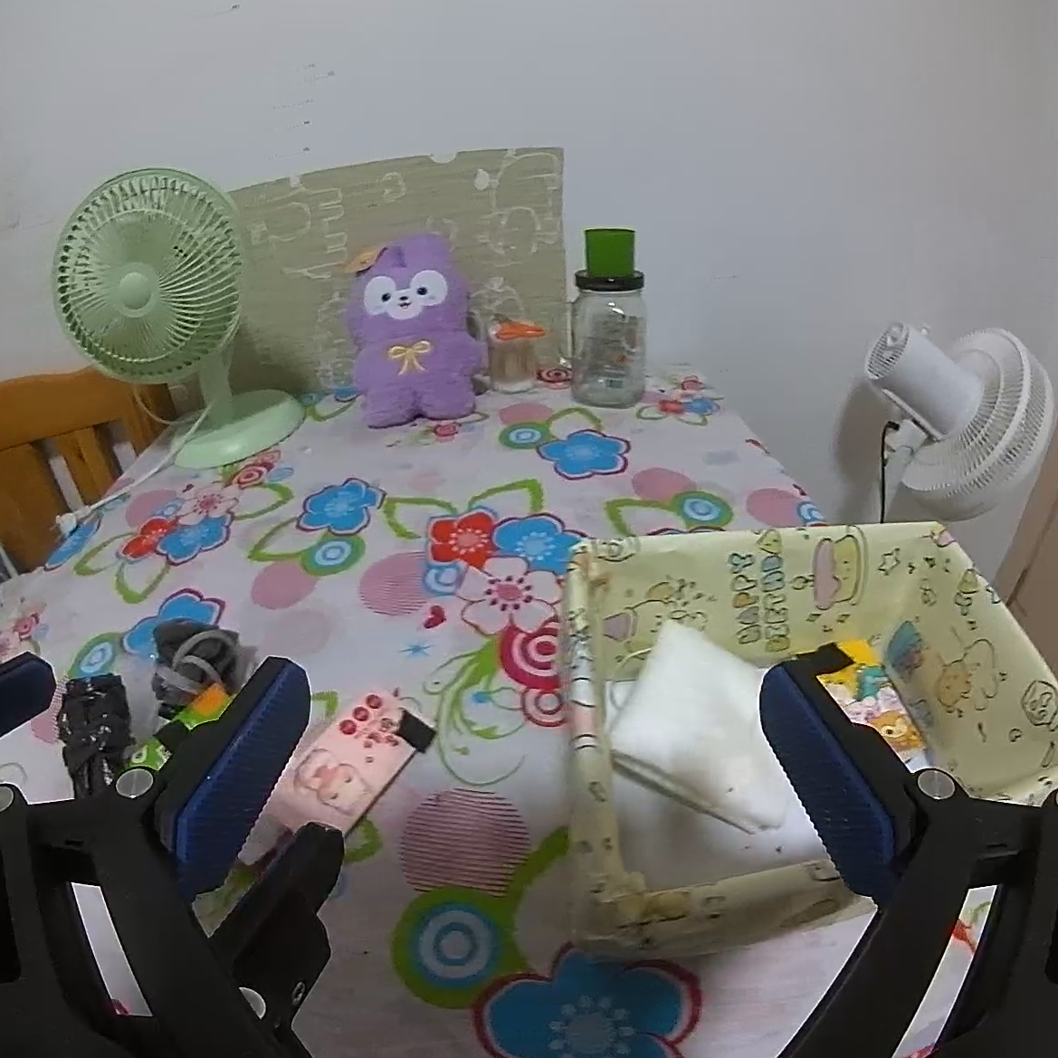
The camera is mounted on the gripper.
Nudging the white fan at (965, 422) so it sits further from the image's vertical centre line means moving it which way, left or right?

right

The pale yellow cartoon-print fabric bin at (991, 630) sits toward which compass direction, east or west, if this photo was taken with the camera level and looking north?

east

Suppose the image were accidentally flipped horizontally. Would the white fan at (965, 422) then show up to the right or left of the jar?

left

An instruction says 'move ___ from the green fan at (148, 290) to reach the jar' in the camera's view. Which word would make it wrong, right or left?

left

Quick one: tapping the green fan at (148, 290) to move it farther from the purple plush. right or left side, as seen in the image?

right

